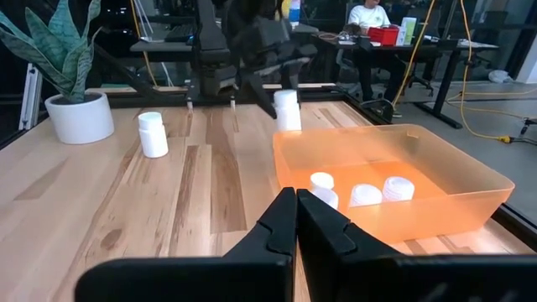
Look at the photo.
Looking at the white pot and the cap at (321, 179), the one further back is the white pot.
